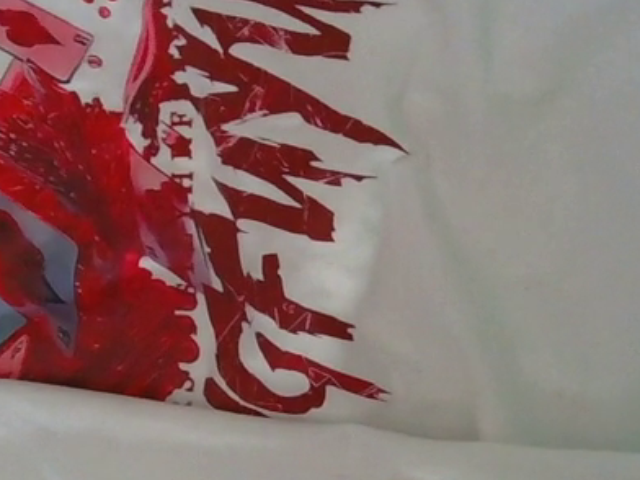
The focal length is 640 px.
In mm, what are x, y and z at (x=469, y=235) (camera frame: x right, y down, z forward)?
(38, -1, 173)

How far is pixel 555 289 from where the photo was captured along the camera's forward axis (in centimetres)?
16.5

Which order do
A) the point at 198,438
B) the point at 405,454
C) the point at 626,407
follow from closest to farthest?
1. the point at 626,407
2. the point at 405,454
3. the point at 198,438

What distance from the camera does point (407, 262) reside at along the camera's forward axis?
17.9 cm

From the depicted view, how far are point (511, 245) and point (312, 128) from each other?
0.064 metres

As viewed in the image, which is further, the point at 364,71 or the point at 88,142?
the point at 88,142

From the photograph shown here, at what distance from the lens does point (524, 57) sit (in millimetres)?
168

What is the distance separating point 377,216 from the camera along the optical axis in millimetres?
182

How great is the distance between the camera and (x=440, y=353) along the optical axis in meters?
0.176

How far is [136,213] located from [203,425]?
0.073m

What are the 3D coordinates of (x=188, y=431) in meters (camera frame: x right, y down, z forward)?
(-0.043, 0.063, 0.203)

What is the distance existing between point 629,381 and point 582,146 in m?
0.057

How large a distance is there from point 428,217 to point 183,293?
3.20 inches

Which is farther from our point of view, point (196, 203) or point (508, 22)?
point (196, 203)

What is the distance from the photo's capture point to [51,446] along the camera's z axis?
22.9 cm

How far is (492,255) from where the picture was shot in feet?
0.560

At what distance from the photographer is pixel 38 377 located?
0.234 meters

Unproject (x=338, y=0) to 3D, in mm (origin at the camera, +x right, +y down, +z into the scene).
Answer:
(5, -67, 187)

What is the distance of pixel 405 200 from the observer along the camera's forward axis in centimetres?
18.0

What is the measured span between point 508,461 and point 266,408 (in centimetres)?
7.0

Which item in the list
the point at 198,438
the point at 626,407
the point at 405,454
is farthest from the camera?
the point at 198,438

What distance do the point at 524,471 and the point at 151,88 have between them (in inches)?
6.27

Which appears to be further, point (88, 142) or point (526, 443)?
point (88, 142)
